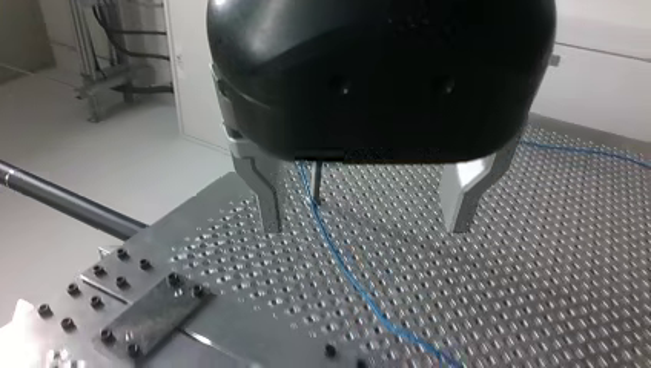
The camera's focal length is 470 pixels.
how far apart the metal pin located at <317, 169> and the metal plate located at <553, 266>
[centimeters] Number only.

29.2

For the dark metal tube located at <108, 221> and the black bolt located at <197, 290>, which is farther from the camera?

dark metal tube

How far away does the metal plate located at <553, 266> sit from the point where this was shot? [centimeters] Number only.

52.6

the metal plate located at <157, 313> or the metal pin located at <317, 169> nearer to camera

metal plate

